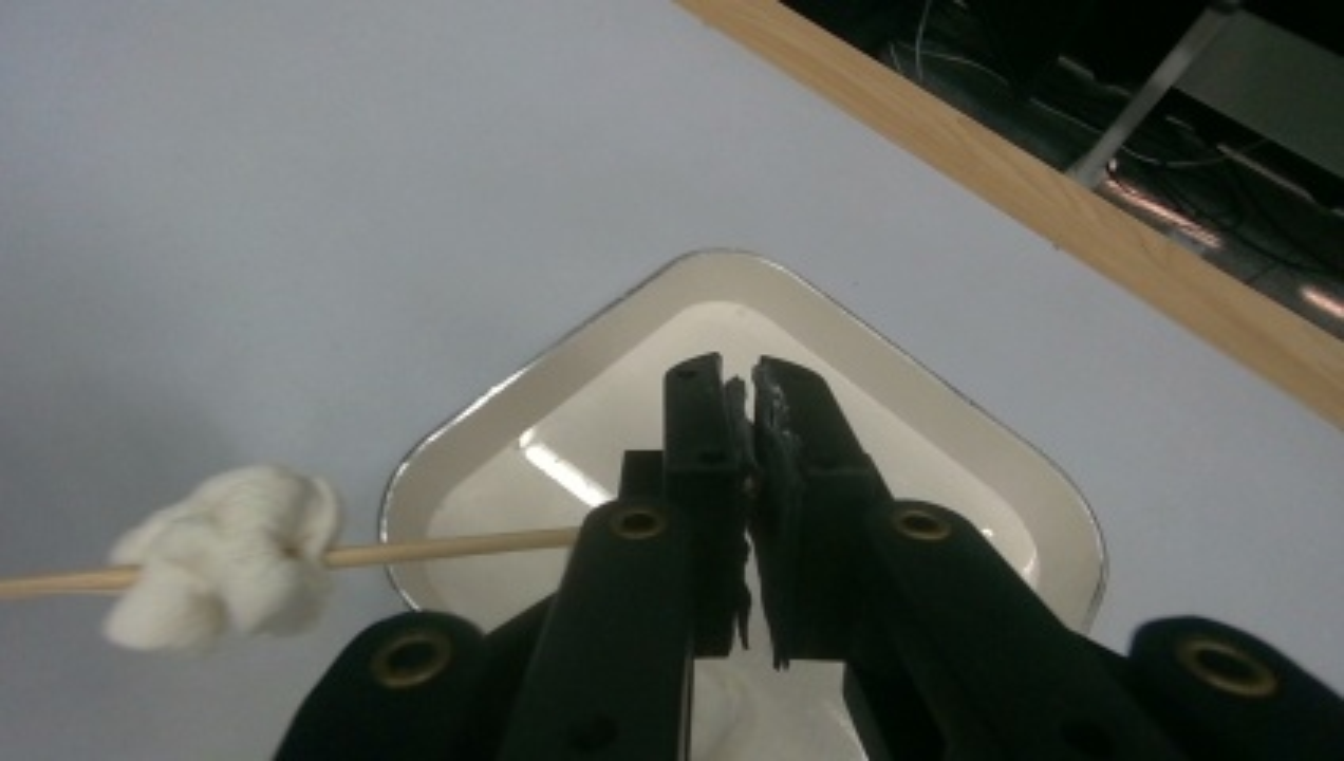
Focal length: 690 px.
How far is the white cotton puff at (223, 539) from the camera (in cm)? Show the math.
Physical size ~ 1.8 cm
Opposite edges: (223, 474), (223, 632)
Size in the image = 632 - 474 = 158 px
Distance = focal length * physical size / size in the image = 690 * 1.8 / 158 = 7.9 cm
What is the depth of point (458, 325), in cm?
21.2
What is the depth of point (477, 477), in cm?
18.3
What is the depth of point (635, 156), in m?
0.276
